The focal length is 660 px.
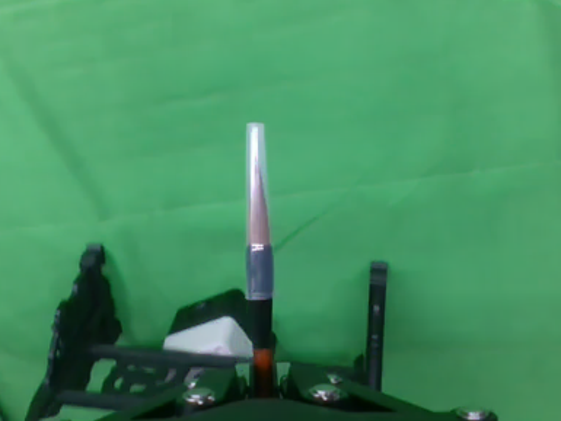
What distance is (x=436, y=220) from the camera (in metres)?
0.51

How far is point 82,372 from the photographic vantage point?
21.05 inches

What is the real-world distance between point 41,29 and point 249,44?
0.15 meters

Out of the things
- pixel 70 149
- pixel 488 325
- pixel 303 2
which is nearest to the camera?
pixel 303 2

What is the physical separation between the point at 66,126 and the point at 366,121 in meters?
0.23

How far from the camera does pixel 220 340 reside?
1.758ft

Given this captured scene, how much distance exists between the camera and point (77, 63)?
47.1 cm

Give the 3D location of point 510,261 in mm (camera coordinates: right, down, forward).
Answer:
(180, 40, 519)

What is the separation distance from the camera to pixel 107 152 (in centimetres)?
51.1

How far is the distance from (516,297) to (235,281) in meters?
0.23

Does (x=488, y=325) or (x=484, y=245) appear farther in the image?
(x=488, y=325)

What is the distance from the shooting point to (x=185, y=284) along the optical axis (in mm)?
580

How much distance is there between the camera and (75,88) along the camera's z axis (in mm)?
483

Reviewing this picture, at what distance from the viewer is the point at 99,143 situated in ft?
1.67

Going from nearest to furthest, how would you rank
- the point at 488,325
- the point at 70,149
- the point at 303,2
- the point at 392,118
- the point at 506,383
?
the point at 303,2 → the point at 392,118 → the point at 70,149 → the point at 488,325 → the point at 506,383

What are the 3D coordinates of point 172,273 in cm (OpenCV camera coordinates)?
(-9.4, 5.5, 57.4)

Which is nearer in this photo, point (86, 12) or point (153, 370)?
point (86, 12)

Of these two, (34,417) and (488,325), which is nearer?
(34,417)

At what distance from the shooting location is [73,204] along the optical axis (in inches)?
21.43

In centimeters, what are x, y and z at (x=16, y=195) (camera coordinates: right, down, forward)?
(-22.0, -1.2, 54.7)

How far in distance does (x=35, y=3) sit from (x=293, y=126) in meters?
0.20

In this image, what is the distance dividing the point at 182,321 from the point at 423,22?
321mm

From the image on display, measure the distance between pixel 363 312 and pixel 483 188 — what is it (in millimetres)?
156
